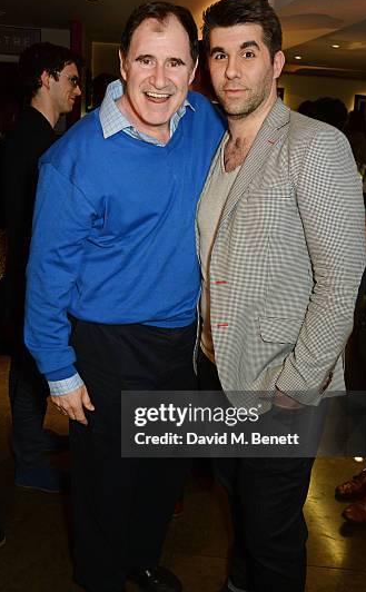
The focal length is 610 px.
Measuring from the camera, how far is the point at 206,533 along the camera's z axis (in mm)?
2211

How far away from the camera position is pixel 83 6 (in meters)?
7.57

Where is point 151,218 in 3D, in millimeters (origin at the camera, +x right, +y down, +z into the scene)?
(-77, -192, 1511)

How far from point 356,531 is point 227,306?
1300 mm

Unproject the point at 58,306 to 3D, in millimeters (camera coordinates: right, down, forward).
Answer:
(-311, 27, 1518)

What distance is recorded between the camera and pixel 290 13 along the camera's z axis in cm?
599

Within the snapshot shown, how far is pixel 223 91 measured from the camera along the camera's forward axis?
1452mm

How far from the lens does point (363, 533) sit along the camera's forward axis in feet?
7.28

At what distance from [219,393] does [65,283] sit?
1.67 feet

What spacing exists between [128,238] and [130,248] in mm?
25

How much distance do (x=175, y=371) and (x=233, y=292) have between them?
0.41m

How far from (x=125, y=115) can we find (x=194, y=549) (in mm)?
1485

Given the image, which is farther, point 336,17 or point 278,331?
point 336,17

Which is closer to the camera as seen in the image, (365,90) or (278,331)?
(278,331)

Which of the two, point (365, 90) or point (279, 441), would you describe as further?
point (365, 90)

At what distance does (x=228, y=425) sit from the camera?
1.63 metres

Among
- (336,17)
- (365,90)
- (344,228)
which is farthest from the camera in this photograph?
(365,90)

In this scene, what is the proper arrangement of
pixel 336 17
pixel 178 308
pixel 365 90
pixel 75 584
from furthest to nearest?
pixel 365 90 → pixel 336 17 → pixel 75 584 → pixel 178 308

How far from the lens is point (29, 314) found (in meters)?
1.53

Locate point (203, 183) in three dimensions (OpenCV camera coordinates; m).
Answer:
(0.05, -0.29, 1.58)

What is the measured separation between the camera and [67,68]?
2479mm

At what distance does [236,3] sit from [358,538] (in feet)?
5.97

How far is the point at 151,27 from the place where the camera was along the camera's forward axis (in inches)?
57.3
